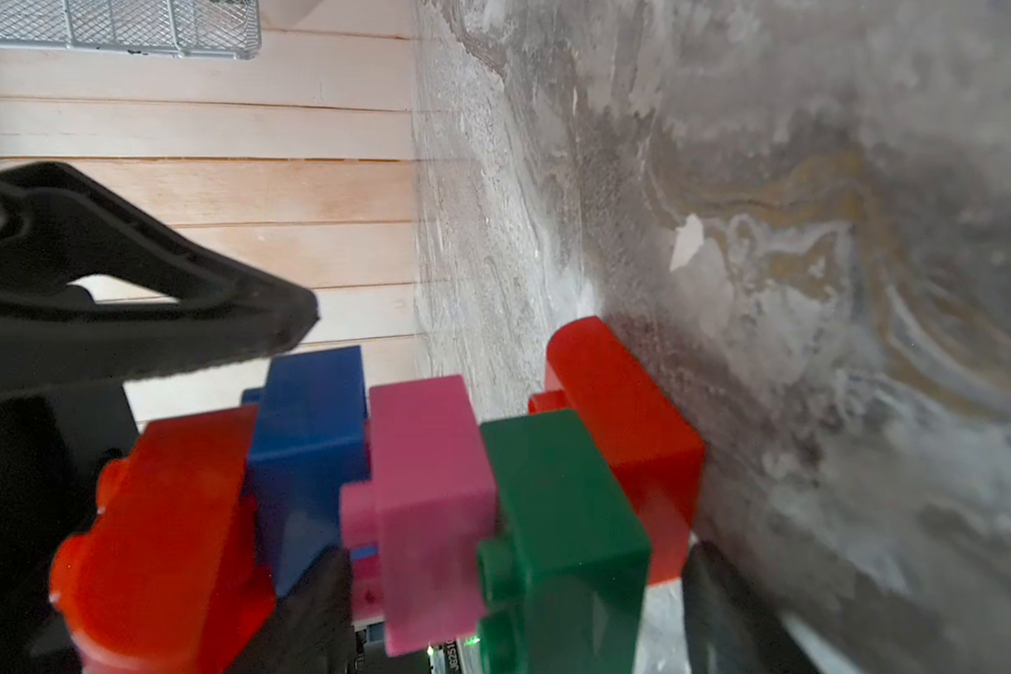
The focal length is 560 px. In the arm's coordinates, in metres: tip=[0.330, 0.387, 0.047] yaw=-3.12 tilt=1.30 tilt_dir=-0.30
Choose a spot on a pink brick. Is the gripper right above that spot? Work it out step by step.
Pink brick: pixel (424, 511)
Spot straight below the gripper: (653, 552)
Error right in the image ≈ 0.005 m (as if seen from straight overhead; perspective puts the point's pixel left of the landing spot)
Error up in the image ≈ 0.018 m
Image right, in the arm's axes = (cos(yaw), sin(yaw)) = (cos(-3.12), sin(-3.12)) = (-1.000, -0.022)
Image up, in the arm's axes = (-sin(yaw), cos(yaw)) = (0.022, -1.000)
Move = error right × image right + error up × image up = 0.005 × (-1.000, -0.022) + 0.018 × (0.022, -1.000) = (-0.005, -0.018) m
Target = tip + move = (0.330, 0.387) + (-0.005, -0.018) = (0.325, 0.369) m
Distance to move = √((-0.005)² + (-0.018)²) = 0.019 m
Lined up (within 0.02 m)? 0.019 < 0.02, so yes
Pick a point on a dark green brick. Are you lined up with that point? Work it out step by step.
Dark green brick: pixel (563, 566)
Spot straight below the gripper: (653, 552)
Error right in the image ≈ 0.018 m (as if seen from straight overhead; perspective puts the point's pixel left of the landing spot)
Error up in the image ≈ 0.015 m (as if seen from straight overhead; perspective puts the point's pixel below the landing spot)
Image right, in the arm's axes = (cos(yaw), sin(yaw)) = (cos(-3.12), sin(-3.12)) = (-1.000, -0.022)
Image up, in the arm's axes = (-sin(yaw), cos(yaw)) = (0.022, -1.000)
Move = error right × image right + error up × image up = 0.018 × (-1.000, -0.022) + 0.015 × (0.022, -1.000) = (-0.018, -0.015) m
Target = tip + move = (0.330, 0.387) + (-0.018, -0.015) = (0.312, 0.372) m
Distance to move = √((-0.018)² + (-0.015)²) = 0.023 m
Lined up (within 0.02 m)? 0.023 ≥ 0.02, so no
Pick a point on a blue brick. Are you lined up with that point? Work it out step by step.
Blue brick: pixel (308, 445)
Spot straight below the gripper: (653, 552)
Error right in the image ≈ -0.012 m
Error up in the image ≈ 0.022 m
Image right, in the arm's axes = (cos(yaw), sin(yaw)) = (cos(-3.12), sin(-3.12)) = (-1.000, -0.022)
Image up, in the arm's axes = (-sin(yaw), cos(yaw)) = (0.022, -1.000)
Move = error right × image right + error up × image up = -0.012 × (-1.000, -0.022) + 0.022 × (0.022, -1.000) = (0.012, -0.022) m
Target = tip + move = (0.330, 0.387) + (0.012, -0.022) = (0.342, 0.365) m
Distance to move = √(0.012² + (-0.022)²) = 0.025 m
Lined up (within 0.02 m)? 0.025 ≥ 0.02, so no
